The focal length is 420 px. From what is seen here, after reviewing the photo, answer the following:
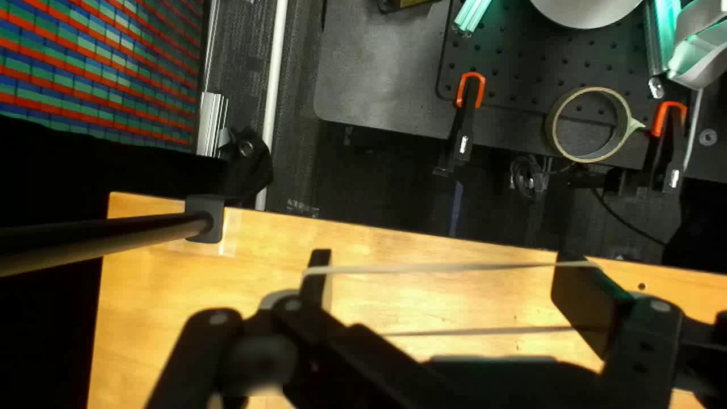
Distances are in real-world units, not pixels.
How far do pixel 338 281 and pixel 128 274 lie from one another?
0.852 ft

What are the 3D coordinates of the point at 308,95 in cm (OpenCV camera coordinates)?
(-18.8, -36.0, 134.9)

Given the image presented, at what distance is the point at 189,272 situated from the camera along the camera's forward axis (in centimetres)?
50.9

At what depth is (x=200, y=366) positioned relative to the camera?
0.089 metres

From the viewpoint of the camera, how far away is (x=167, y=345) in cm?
51.5

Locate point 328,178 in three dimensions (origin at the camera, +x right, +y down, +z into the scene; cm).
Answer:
(-12.4, -9.4, 136.5)

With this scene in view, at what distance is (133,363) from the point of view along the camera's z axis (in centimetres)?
51.9

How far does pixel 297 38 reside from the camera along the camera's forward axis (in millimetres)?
1343

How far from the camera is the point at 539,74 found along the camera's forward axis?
1.561 ft

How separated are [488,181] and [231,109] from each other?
0.862 metres

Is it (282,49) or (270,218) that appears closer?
(270,218)

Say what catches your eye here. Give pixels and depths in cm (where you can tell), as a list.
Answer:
- black platform (381,74): 49.4 cm
- tape roll (588,125): 47.7 cm
- dark pole (103,235): 31.7 cm
- pale rubber band (431,268)

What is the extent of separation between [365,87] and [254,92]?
37.81 inches

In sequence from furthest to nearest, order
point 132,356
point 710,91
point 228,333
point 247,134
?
point 247,134
point 132,356
point 710,91
point 228,333

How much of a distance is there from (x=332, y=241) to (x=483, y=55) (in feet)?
0.909

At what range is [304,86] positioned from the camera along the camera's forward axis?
1348 mm

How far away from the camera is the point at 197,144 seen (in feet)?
4.316

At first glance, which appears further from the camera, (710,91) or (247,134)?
(247,134)
